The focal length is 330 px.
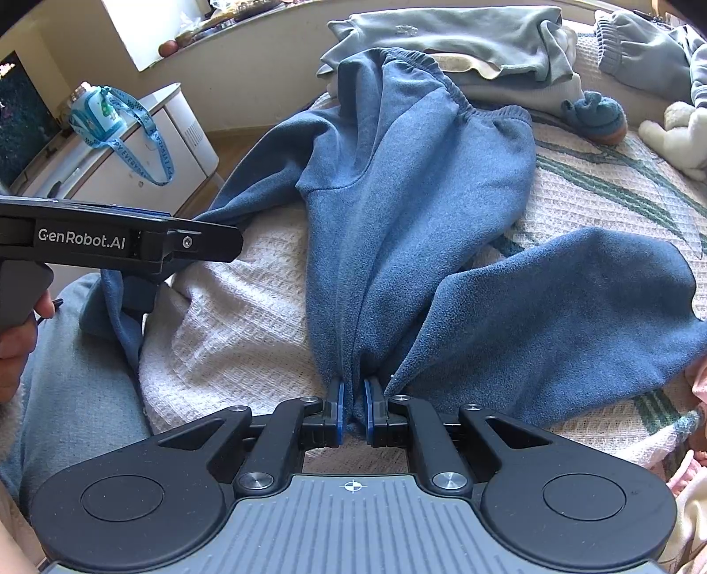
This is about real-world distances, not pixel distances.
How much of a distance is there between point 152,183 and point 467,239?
691mm

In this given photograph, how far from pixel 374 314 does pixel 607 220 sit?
0.20m

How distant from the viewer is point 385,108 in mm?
230

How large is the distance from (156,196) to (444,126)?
649 millimetres

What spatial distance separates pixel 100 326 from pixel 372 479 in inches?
9.08

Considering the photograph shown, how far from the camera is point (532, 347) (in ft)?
0.47

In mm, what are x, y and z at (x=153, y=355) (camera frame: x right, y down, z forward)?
(-152, 37, 214)

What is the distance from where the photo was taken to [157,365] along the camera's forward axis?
209mm

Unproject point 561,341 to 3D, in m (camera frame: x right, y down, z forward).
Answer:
(0.109, 0.019, 0.149)

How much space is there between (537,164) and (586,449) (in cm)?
24.7

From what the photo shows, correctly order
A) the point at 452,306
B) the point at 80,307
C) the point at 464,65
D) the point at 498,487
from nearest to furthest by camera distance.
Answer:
1. the point at 498,487
2. the point at 452,306
3. the point at 80,307
4. the point at 464,65

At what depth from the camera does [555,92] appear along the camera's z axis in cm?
22.9

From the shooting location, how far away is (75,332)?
182mm

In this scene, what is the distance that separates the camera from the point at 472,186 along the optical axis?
193 millimetres

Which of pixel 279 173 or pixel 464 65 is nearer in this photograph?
pixel 279 173

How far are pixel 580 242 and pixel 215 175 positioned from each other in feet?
2.80

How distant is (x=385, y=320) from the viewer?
0.16 meters

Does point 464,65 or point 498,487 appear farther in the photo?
point 464,65

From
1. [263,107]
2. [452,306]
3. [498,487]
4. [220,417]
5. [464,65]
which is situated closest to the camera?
[498,487]

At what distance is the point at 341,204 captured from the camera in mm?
205

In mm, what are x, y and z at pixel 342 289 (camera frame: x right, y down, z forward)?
(-6, -8, 166)

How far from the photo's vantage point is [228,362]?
19.0cm

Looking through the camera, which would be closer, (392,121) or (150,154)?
(392,121)
